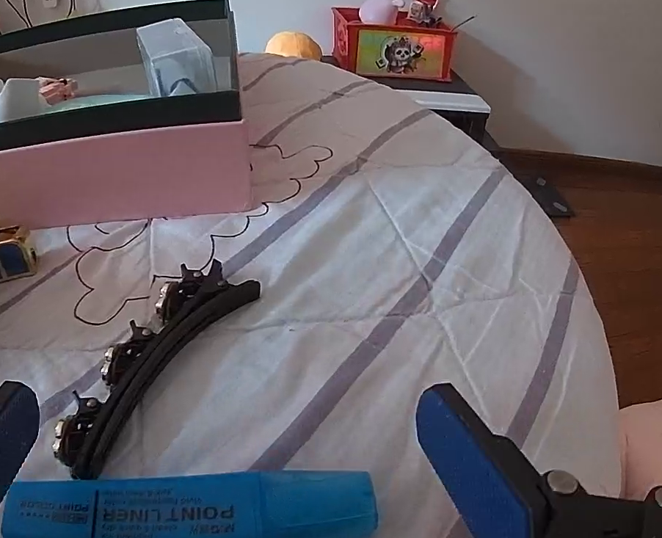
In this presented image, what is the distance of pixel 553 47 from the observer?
139.6 centimetres

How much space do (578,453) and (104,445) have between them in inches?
6.03

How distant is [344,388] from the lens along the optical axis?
14.3 centimetres

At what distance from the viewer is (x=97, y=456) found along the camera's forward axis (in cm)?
11.2

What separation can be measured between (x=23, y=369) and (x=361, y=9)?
1.290 meters

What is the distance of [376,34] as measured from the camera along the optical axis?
43.80 inches

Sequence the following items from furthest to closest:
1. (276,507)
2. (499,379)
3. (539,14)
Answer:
(539,14)
(499,379)
(276,507)

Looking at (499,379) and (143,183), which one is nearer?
(499,379)

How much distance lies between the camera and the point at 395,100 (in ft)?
1.012

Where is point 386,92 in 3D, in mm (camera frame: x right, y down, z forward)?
(46, -130, 321)

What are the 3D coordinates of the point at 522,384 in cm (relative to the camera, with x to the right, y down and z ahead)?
(7.0, 4.0, 14.8)

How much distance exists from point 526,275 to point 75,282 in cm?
19.4

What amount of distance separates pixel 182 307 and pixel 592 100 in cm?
196.2

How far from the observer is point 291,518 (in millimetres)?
99

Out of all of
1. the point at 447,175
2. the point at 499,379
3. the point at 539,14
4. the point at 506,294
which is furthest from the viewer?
the point at 539,14

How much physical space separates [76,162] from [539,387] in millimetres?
207

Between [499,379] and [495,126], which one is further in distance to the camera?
[495,126]

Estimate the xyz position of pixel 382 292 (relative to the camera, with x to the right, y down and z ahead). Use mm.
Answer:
(20, 9, 175)

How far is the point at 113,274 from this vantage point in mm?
172

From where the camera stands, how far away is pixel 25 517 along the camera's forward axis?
0.089m

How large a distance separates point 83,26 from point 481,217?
1.165 ft

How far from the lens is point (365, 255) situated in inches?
7.45

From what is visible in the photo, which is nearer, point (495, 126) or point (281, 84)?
point (281, 84)
